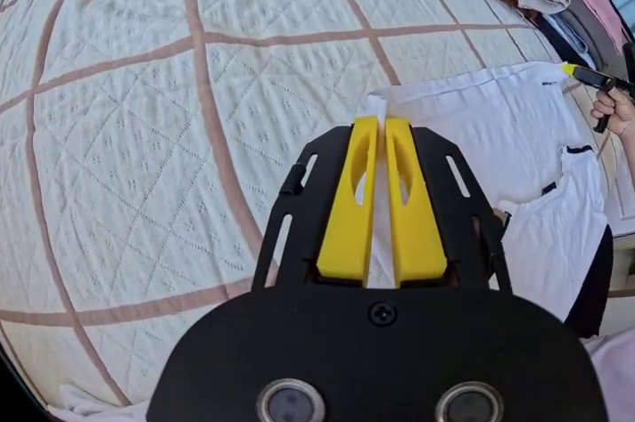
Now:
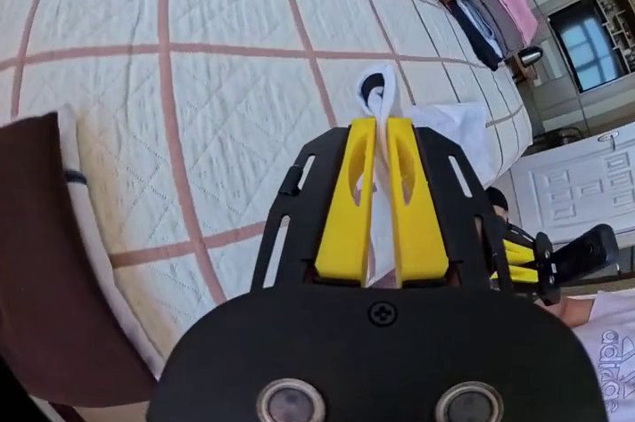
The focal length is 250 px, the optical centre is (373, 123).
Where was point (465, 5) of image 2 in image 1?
[555, 19]
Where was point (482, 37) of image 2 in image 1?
[575, 53]
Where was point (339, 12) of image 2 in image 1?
[462, 97]
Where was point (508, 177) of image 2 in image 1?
hidden
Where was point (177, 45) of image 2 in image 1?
hidden
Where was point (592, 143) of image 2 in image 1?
out of view
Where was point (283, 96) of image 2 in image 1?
hidden
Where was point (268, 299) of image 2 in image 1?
on the gripper
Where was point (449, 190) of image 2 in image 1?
on the gripper
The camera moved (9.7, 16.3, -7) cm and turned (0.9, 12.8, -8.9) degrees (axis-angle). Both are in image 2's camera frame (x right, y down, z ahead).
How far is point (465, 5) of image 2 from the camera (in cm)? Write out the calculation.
In image 1: (555, 19)
Lens distortion: too large to triangulate
Estimated depth ≈ 69.7 cm
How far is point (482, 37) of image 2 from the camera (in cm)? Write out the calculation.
In image 1: (575, 53)
Lens distortion: too large to triangulate
Estimated depth ≈ 73.0 cm
